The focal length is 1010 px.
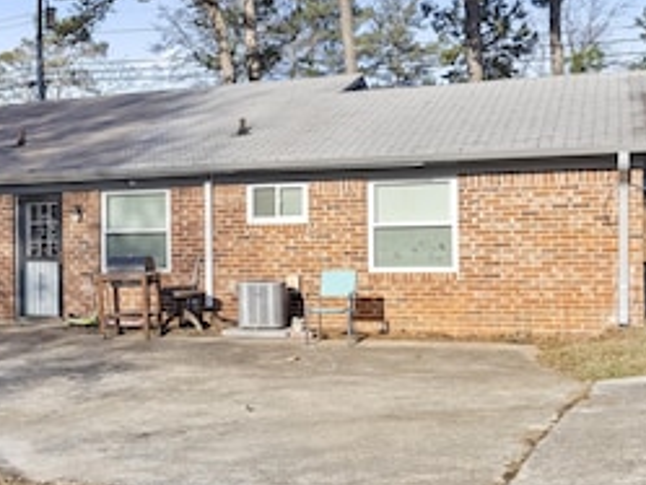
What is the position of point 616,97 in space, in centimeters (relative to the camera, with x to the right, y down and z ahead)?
(403, -204, 1540)

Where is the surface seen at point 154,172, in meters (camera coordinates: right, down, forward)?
(-2.44, -1.02, 14.45)

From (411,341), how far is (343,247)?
1590mm

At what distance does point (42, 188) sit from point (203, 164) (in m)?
2.87

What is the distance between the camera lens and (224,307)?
47.3ft

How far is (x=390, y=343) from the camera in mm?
13248

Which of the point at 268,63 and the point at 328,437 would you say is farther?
the point at 268,63

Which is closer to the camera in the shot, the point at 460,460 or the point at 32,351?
the point at 460,460

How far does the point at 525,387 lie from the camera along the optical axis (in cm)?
955

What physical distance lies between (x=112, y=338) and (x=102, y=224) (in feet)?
7.56

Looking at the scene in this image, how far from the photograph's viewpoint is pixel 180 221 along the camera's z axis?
580 inches

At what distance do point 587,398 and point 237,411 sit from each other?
2869 mm

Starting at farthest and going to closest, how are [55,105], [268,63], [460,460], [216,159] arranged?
1. [268,63]
2. [55,105]
3. [216,159]
4. [460,460]

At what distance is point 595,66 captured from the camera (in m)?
43.8

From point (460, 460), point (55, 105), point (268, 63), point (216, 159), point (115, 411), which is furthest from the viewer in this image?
point (268, 63)

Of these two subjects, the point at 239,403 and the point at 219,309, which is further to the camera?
the point at 219,309

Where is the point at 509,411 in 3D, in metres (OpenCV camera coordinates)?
(1.42, 1.32, 8.29)

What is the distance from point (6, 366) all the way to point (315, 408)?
162 inches

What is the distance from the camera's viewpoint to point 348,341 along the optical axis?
43.6ft

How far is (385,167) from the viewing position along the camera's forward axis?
13.8 metres

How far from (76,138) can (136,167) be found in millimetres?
2981

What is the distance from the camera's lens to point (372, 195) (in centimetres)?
1403

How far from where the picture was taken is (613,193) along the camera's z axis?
13.2 meters
